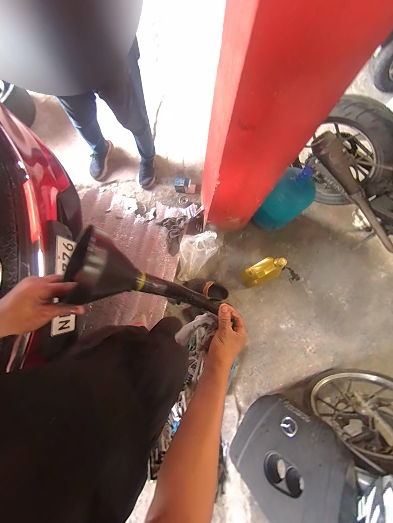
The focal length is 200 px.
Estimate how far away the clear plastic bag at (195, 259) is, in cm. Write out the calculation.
Opposite edges: (187, 234), (187, 281)
Real span ≈ 30.1 cm
Span in the image = 281 − 234 = 47 px
Distance from the camera = focal length × real span ÷ span in the image = 200 × 30.1 ÷ 47 = 128.1 cm
